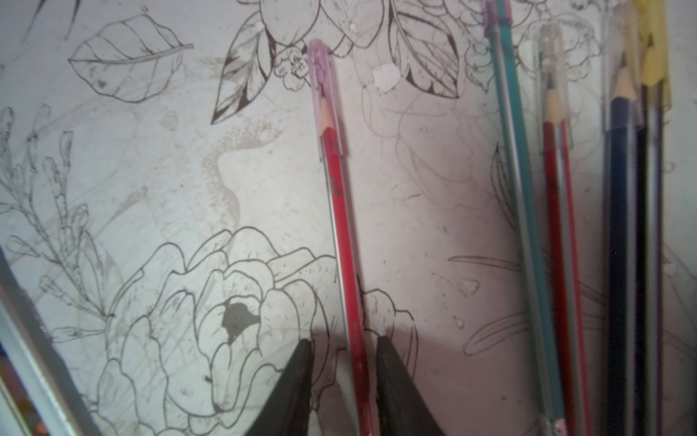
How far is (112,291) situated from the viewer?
0.106 metres

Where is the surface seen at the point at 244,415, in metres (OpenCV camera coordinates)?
(-0.039, 0.076, 0.099)

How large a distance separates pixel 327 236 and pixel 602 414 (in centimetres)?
12.0

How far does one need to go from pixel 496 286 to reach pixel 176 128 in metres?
0.149

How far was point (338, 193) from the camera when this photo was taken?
10.0 cm

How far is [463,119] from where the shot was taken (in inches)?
4.02

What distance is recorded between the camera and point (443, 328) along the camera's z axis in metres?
0.097

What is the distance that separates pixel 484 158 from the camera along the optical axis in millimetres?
101

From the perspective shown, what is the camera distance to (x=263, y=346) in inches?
3.94

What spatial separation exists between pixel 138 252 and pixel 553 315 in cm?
17.1

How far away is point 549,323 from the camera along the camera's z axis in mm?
91

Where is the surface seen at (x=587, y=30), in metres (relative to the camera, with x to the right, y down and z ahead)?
(0.102, -0.071, 0.102)

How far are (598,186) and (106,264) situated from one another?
0.681 feet

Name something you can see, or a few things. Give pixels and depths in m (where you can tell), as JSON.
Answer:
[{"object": "clear pink cover", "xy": [320, 72]}, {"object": "red pencil", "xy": [339, 211], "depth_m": 0.100}]

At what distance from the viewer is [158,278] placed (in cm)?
10.5
